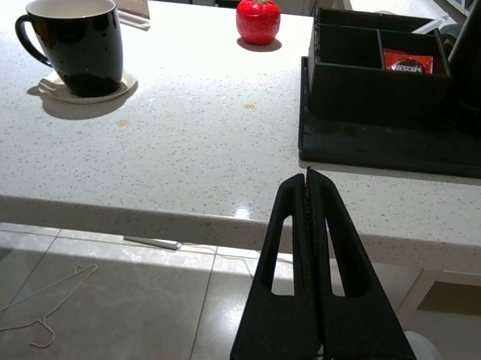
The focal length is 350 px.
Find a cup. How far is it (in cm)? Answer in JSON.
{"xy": [75, 23], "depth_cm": 35.4}
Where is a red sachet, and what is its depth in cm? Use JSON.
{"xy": [403, 61], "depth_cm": 42.1}
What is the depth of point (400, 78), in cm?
37.4
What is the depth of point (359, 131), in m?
0.39
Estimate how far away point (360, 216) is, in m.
0.29
